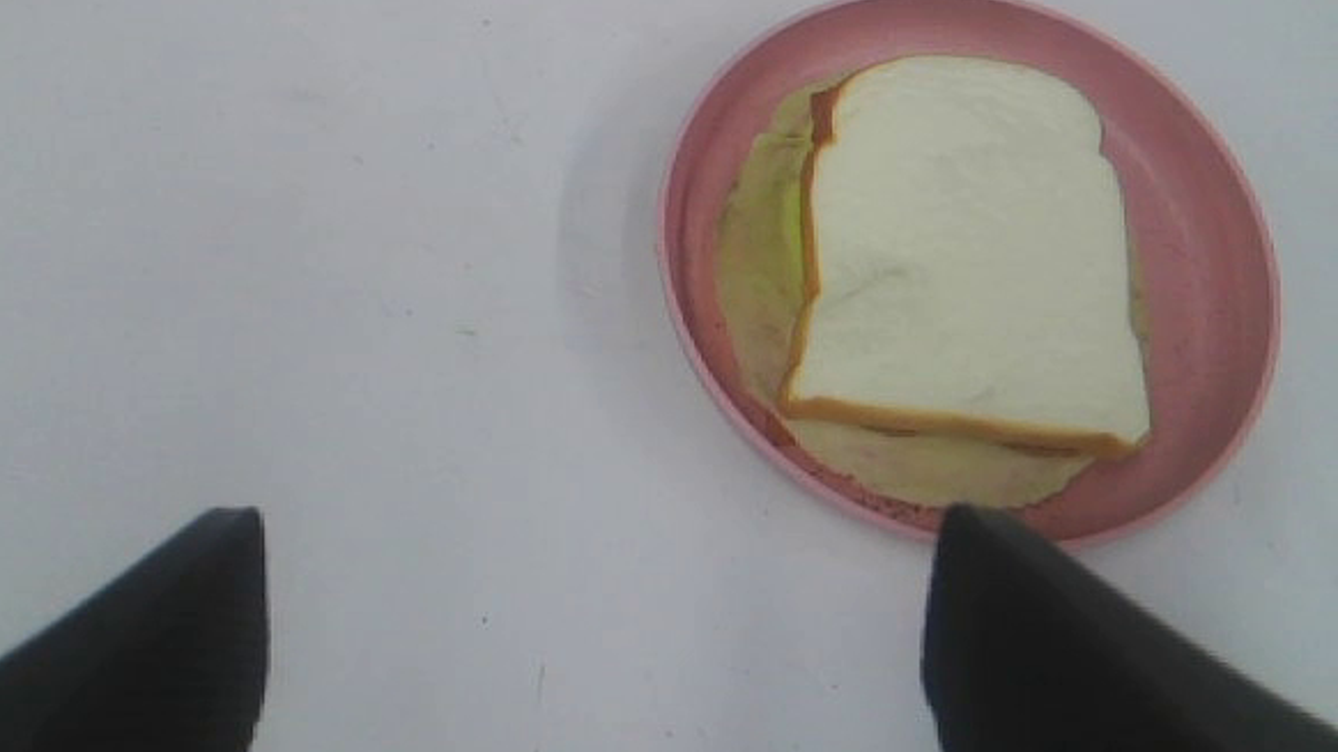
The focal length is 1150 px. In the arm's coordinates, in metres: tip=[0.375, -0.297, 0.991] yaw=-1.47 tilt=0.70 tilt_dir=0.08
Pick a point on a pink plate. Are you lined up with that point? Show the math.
Pink plate: pixel (1196, 226)
Where the gripper would land if lowered vertically: (565, 658)
Offset right in the picture ≈ 0.227 m
Offset up in the picture ≈ 0.149 m
Picture right, in the arm's axes = (cos(yaw), sin(yaw)) = (cos(-1.47), sin(-1.47)) = (0.101, -0.995)
Picture up, in the arm's axes = (-sin(yaw), cos(yaw)) = (0.995, 0.101)
Move = offset right × picture right + offset up × picture up = 0.227 × (0.101, -0.995) + 0.149 × (0.995, 0.101) = (0.171, -0.211) m
New position = tip + move = (0.375, -0.297) + (0.171, -0.211) = (0.546, -0.508) m
Length of the move = √(0.171² + (-0.211)²) = 0.272 m
Lined up (within 0.02 m)? 0.272 ≥ 0.02, so no
